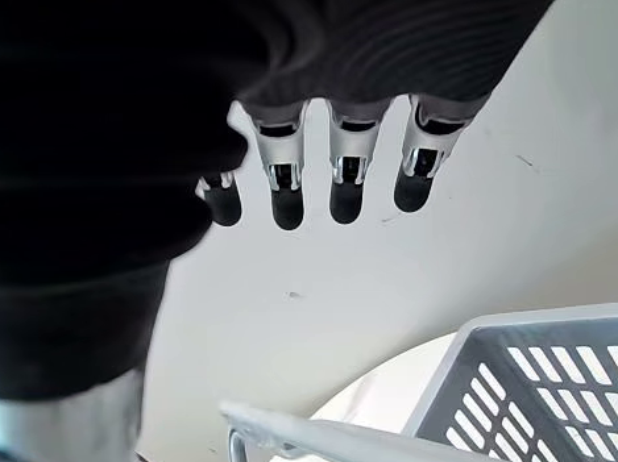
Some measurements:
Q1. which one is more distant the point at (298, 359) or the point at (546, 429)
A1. The point at (298, 359)

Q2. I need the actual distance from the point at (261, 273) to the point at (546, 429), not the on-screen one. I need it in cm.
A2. 39.6 cm

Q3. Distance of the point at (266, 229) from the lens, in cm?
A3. 57.5 cm

